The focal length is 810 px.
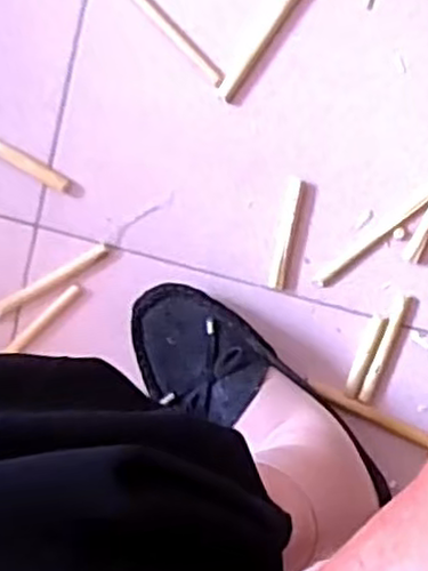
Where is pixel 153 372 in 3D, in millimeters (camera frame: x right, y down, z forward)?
(-41, 61, 565)

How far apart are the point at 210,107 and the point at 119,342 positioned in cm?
17.9

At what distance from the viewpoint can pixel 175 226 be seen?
58.7 cm

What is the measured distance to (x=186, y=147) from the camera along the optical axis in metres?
0.578

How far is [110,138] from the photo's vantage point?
23.03 inches

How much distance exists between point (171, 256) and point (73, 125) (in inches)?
4.42

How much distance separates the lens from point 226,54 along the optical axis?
569mm

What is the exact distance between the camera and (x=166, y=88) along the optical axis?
57.5cm

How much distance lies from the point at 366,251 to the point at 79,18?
25.4 centimetres

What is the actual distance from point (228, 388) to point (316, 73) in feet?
0.745

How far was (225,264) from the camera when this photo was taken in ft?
1.930

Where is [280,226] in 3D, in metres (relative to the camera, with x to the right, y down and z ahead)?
(0.048, -0.041, 0.573)

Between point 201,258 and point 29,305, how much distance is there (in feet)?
0.429

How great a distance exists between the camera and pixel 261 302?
0.589 metres

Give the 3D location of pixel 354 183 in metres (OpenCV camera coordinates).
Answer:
(0.101, -0.072, 0.573)

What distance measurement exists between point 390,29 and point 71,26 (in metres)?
0.218

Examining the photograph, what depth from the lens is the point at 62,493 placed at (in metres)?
0.254

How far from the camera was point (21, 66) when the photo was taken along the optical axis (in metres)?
0.582
